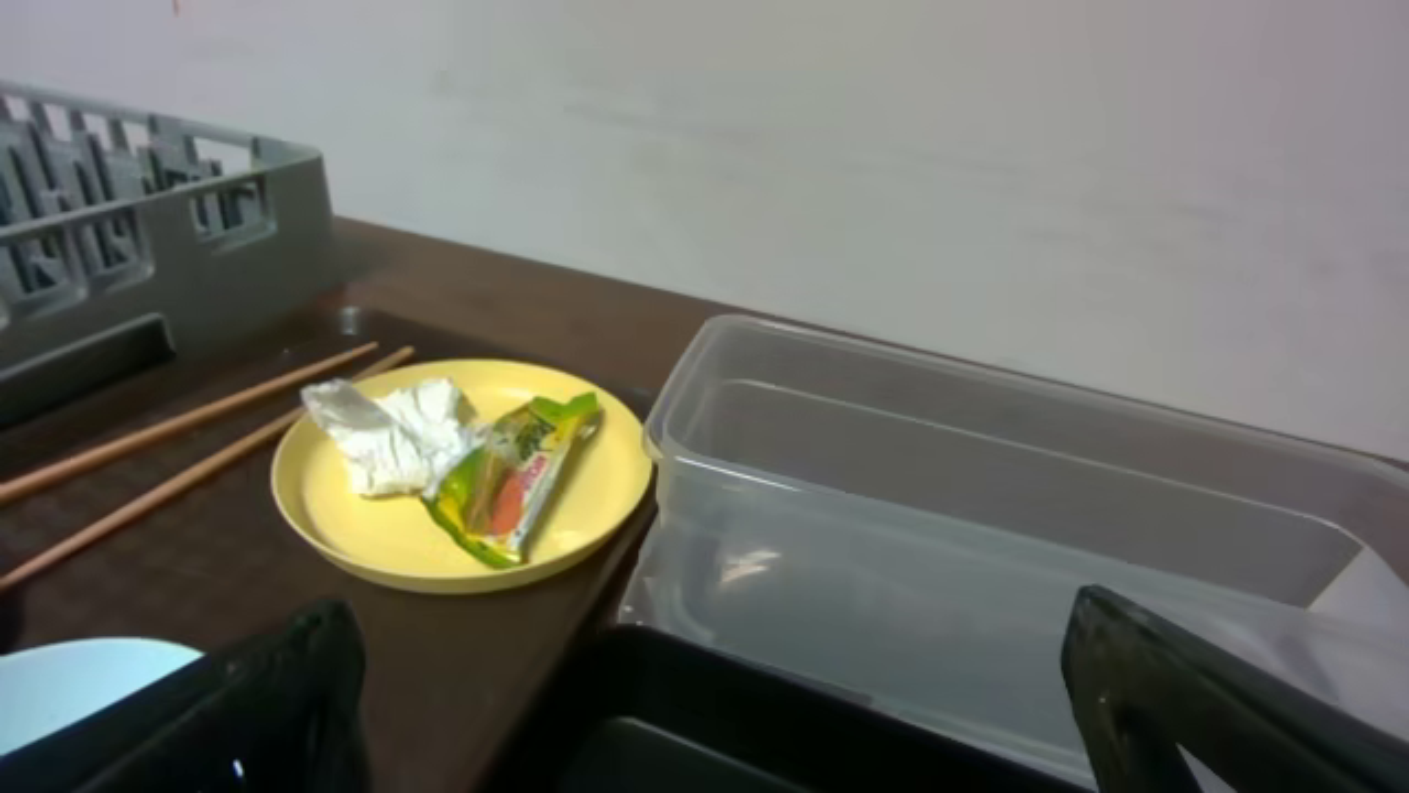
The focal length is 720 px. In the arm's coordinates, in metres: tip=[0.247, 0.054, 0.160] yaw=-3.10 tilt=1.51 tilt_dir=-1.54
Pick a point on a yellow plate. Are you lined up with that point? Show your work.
Yellow plate: at (379, 538)
Where the gripper would land, going straight down: below the image
Gap right in the image ≈ -0.133 m
Gap up in the image ≈ 0.191 m
Image right, in the arm's axes = (cos(yaw), sin(yaw)) = (cos(-3.10), sin(-3.10)) = (-0.999, -0.042)
Image up, in the arm's axes = (-sin(yaw), cos(yaw)) = (0.042, -0.999)
Move = gap right × image right + gap up × image up = -0.133 × (-0.999, -0.042) + 0.191 × (0.042, -0.999) = (0.141, -0.185) m
Target = tip + move = (0.247, 0.054) + (0.141, -0.185) = (0.388, -0.131) m
Distance to move = √(0.141² + (-0.185)²) = 0.233 m
Lined up (within 0.02 m)? 0.233 ≥ 0.02, so no
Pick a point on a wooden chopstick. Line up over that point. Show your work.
Wooden chopstick: at (267, 432)
Where the gripper would land, going straight down: below the image
Gap right in the image ≈ -0.221 m
Gap up in the image ≈ 0.261 m
Image right, in the arm's axes = (cos(yaw), sin(yaw)) = (cos(-3.10), sin(-3.10)) = (-0.999, -0.042)
Image up, in the arm's axes = (-sin(yaw), cos(yaw)) = (0.042, -0.999)
Move = gap right × image right + gap up × image up = -0.221 × (-0.999, -0.042) + 0.261 × (0.042, -0.999) = (0.232, -0.251) m
Target = tip + move = (0.247, 0.054) + (0.232, -0.251) = (0.479, -0.197) m
Distance to move = √(0.232² + (-0.251)²) = 0.342 m
Lined up before the move (within 0.02 m)? 0.342 ≥ 0.02, so no
